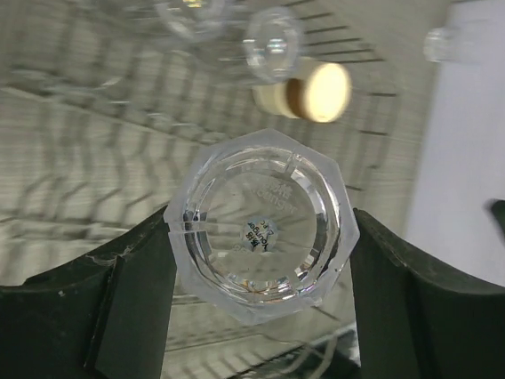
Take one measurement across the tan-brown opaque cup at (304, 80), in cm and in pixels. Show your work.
True size ≈ 6.5 cm
Edge pixels: (296, 118), (309, 58)
Apparent size = √((309 - 296)² + (118 - 58)²) = 61 px
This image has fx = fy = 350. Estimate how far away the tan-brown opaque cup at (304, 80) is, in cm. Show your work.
Depth = focal length × true size / apparent size = 350 × 6.5 / 61 = 37.3 cm
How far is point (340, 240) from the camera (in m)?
0.12
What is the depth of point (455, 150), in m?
0.78
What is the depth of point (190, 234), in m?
0.12
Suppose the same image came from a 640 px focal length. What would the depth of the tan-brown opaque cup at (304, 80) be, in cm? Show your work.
Depth = focal length × true size / apparent size = 640 × 6.5 / 61 = 68.2 cm
